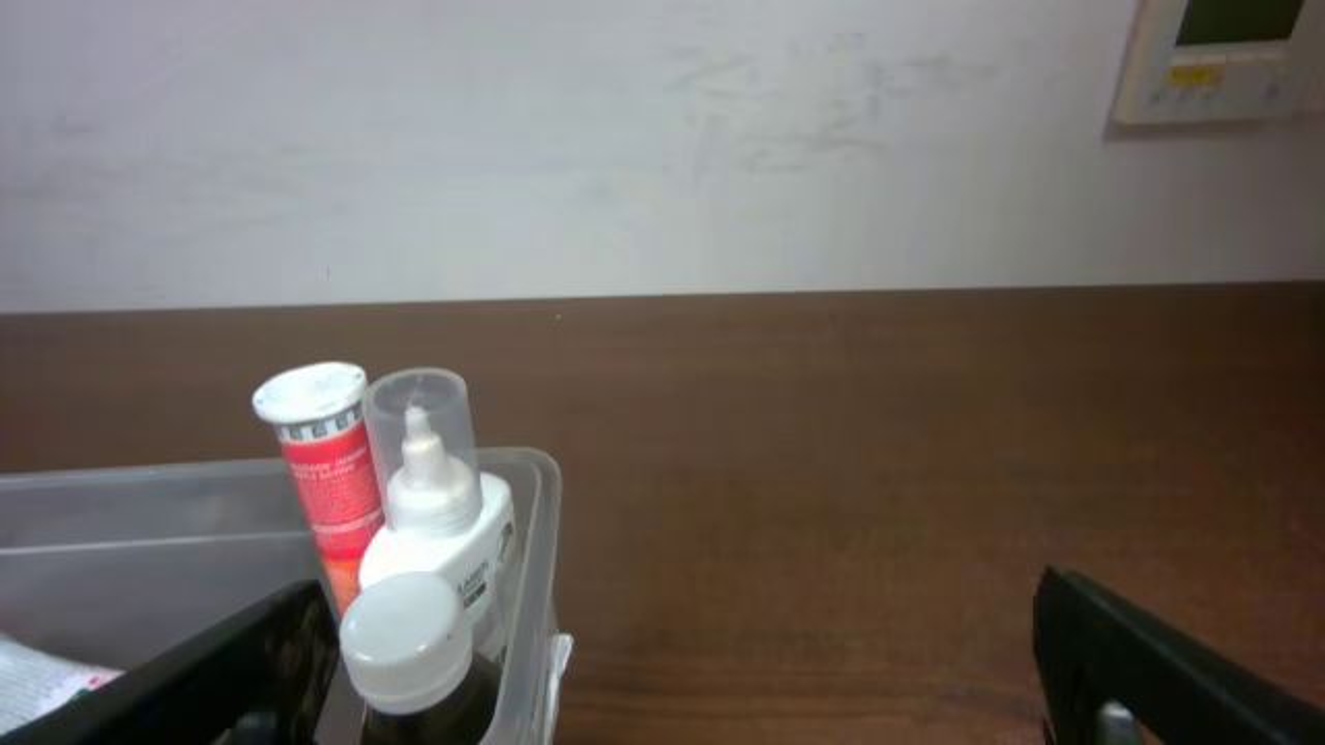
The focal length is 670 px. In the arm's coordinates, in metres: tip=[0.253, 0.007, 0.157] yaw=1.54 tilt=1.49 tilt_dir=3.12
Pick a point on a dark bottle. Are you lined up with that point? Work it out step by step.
Dark bottle: at (425, 683)
Where the gripper would land if lowered straight down: below the picture
Offset right in the picture ≈ -0.058 m
Offset up in the picture ≈ 0.037 m
Picture right, in the arm's axes = (cos(yaw), sin(yaw)) = (cos(1.54), sin(1.54)) = (0.031, 1.000)
Picture up, in the arm's axes = (-sin(yaw), cos(yaw)) = (-1.000, 0.031)
Move = offset right × picture right + offset up × picture up = -0.058 × (0.031, 1.000) + 0.037 × (-1.000, 0.031) = (-0.039, -0.057) m
Target = tip + move = (0.253, 0.007) + (-0.039, -0.057) = (0.214, -0.050) m
Length of the move = √((-0.039)² + (-0.057)²) = 0.069 m
Lined up (within 0.02 m)? 0.069 ≥ 0.02, so no
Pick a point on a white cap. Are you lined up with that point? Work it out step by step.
White cap: at (406, 634)
Where the gripper would land if lowered straight down: below the picture
Offset right in the picture ≈ -0.063 m
Offset up in the picture ≈ 0.044 m
Picture right, in the arm's axes = (cos(yaw), sin(yaw)) = (cos(1.54), sin(1.54)) = (0.031, 1.000)
Picture up, in the arm's axes = (-sin(yaw), cos(yaw)) = (-1.000, 0.031)
Move = offset right × picture right + offset up × picture up = -0.063 × (0.031, 1.000) + 0.044 × (-1.000, 0.031) = (-0.046, -0.062) m
Target = tip + move = (0.253, 0.007) + (-0.046, -0.062) = (0.207, -0.055) m
Length of the move = √((-0.046)² + (-0.062)²) = 0.077 m
Lined up (within 0.02 m)? 0.077 ≥ 0.02, so no
